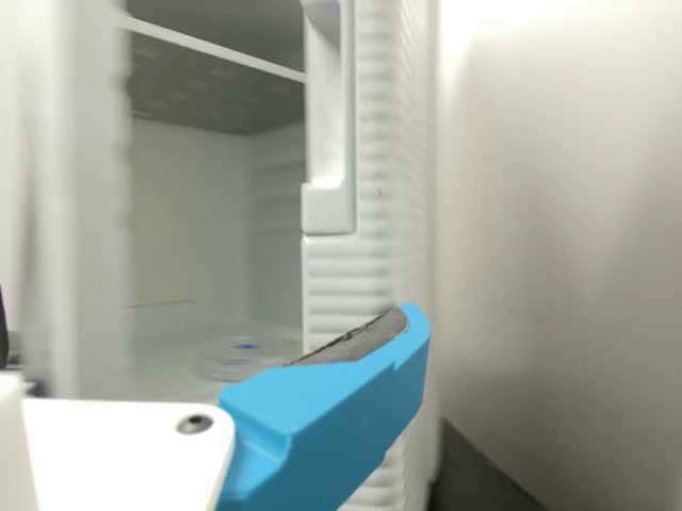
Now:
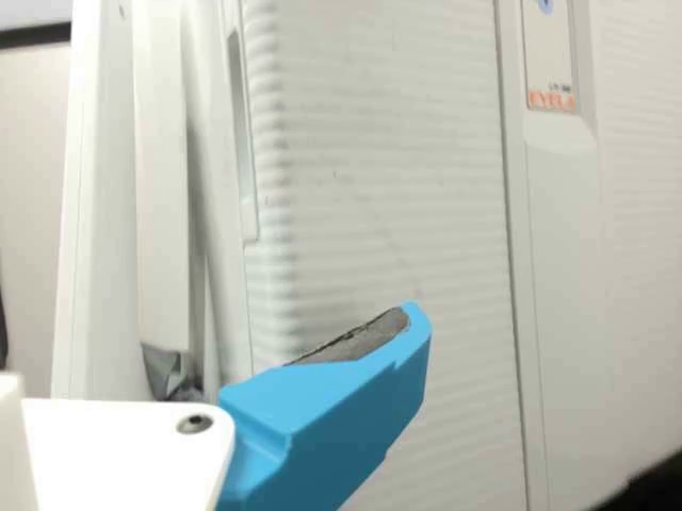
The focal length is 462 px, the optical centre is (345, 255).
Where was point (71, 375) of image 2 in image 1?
out of view
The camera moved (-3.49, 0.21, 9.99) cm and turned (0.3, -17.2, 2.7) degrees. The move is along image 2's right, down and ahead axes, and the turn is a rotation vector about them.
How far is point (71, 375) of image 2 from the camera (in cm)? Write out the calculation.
Match in image 1: out of view, so can't triangulate
Depth by eye ≈ 19.7 cm
